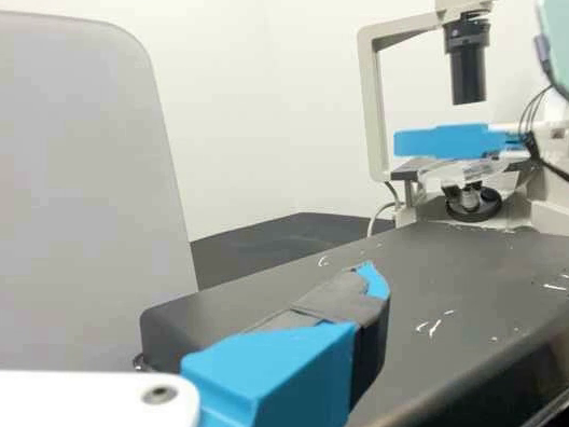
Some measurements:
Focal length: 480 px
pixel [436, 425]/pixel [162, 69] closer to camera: pixel [436, 425]
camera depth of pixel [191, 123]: 117.7 centimeters
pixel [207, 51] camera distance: 120.2 centimeters
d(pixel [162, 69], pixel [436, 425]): 107.2 centimeters
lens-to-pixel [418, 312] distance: 30.2 centimeters
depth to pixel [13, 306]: 35.5 centimeters
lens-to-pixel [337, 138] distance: 122.1 centimeters
